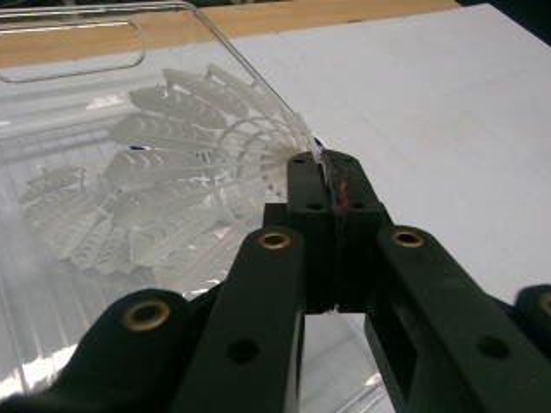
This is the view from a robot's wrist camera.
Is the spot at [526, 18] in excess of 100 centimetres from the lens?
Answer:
no
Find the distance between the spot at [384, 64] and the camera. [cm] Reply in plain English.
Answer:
The estimated depth of the spot at [384, 64] from the camera is 40.6 centimetres.
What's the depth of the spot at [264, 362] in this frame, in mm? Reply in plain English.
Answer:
Looking through the camera, the spot at [264, 362] is about 51 millimetres away.
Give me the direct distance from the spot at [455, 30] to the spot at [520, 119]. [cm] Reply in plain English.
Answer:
The Euclidean distance from the spot at [455, 30] to the spot at [520, 119] measures 18.3 centimetres.
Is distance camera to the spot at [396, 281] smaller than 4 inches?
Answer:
yes
